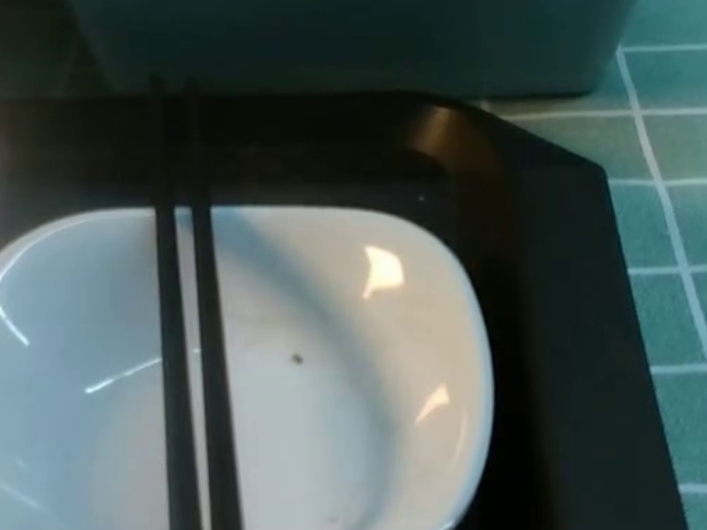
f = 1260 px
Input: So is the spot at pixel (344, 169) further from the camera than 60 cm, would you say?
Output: no
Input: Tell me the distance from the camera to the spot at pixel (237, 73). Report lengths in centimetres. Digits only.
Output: 42.3
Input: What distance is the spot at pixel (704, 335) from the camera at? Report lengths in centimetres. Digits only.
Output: 34.0
